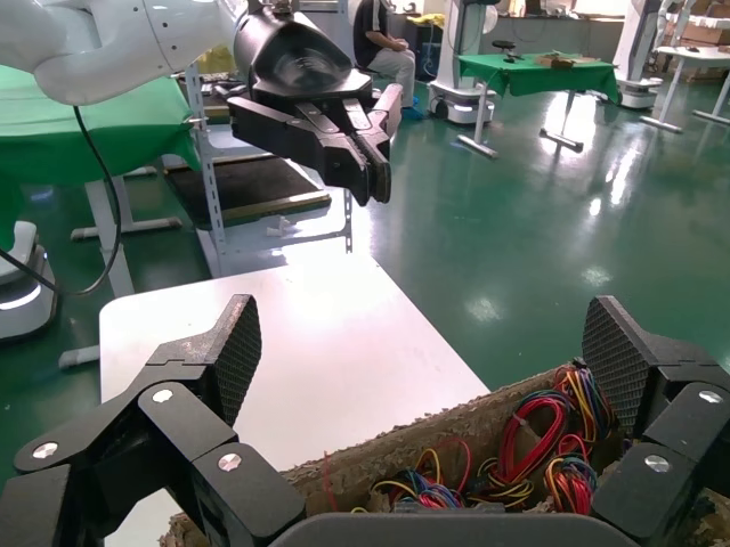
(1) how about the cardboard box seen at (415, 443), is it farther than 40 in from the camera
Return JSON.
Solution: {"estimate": false}
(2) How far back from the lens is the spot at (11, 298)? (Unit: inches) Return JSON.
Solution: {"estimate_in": 72.1}
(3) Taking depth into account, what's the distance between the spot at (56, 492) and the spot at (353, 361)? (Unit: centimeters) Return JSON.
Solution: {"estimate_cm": 76.8}
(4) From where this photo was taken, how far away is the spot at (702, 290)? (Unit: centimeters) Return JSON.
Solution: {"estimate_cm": 228.7}
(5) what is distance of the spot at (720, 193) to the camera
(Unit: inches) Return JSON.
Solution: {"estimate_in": 125.6}
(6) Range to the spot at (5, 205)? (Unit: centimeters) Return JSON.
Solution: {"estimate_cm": 132.9}
